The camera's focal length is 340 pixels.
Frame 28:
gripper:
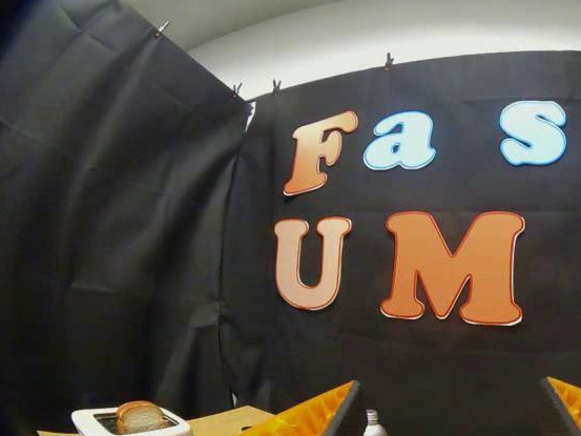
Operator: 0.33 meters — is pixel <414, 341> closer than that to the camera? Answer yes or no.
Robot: no
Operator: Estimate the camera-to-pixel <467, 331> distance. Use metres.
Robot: about 0.71 meters
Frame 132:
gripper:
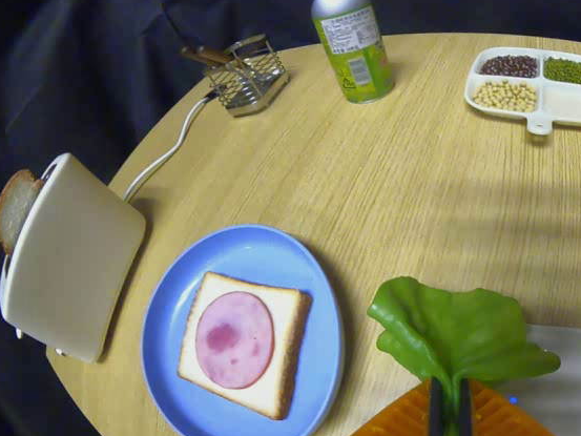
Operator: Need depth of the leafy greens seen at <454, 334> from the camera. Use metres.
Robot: about 0.14 meters
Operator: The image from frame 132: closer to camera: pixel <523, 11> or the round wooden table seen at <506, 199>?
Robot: the round wooden table seen at <506, 199>
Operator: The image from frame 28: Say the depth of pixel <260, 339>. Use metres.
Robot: about 1.23 meters
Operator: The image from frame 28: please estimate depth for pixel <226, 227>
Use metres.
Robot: about 1.45 meters
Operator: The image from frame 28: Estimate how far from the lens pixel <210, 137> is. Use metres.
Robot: about 1.53 meters
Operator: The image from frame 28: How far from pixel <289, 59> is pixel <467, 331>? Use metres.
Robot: about 2.26 meters
